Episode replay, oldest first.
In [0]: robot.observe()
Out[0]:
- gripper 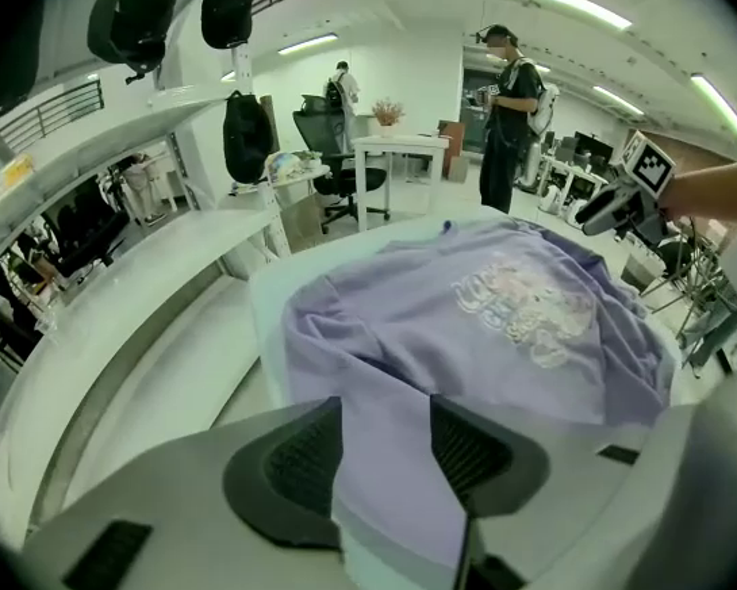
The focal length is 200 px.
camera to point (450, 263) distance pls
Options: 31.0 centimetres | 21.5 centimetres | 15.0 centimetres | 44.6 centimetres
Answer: 31.0 centimetres
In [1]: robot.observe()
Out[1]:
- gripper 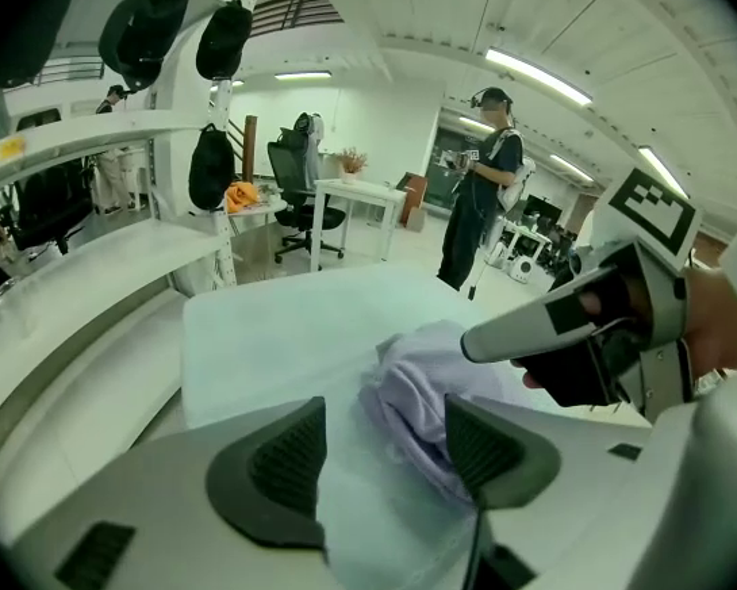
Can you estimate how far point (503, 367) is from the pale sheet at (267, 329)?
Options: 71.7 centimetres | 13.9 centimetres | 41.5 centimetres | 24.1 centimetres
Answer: 41.5 centimetres
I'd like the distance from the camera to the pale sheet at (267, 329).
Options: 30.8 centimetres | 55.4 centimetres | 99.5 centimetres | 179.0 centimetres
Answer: 30.8 centimetres
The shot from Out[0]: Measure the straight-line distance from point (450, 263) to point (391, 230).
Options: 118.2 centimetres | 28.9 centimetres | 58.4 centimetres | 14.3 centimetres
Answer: 14.3 centimetres
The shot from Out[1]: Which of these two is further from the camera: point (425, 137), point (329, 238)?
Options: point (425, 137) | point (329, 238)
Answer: point (425, 137)
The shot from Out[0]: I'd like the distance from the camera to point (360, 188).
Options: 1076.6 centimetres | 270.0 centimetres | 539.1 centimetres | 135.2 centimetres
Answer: 135.2 centimetres
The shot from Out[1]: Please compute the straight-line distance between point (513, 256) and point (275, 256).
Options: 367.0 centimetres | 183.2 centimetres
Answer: 367.0 centimetres
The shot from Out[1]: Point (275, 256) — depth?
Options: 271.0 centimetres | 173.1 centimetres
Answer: 173.1 centimetres
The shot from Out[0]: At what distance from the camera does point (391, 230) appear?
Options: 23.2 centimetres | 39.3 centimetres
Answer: 39.3 centimetres
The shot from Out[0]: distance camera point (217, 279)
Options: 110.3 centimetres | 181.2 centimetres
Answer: 110.3 centimetres
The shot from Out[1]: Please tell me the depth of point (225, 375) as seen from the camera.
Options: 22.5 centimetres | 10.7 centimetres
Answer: 22.5 centimetres
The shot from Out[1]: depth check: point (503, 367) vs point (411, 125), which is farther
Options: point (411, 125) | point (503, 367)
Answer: point (411, 125)
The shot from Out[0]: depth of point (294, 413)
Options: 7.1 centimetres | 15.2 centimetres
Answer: 7.1 centimetres
